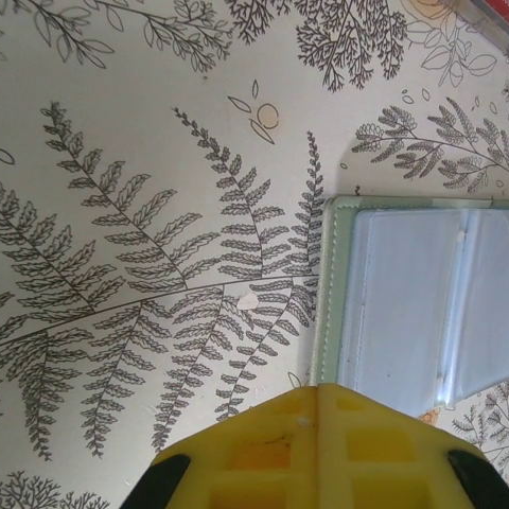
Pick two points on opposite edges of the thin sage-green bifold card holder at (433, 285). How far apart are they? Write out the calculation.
Actual span ~ 9.9 cm
Opposite edges: (469, 396), (477, 201)
Span in pixels = sqrt((477 - 469)**2 + (396 - 201)**2) = 195 px
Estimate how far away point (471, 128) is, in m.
0.183
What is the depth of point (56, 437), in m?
0.108
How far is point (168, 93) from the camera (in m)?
0.107
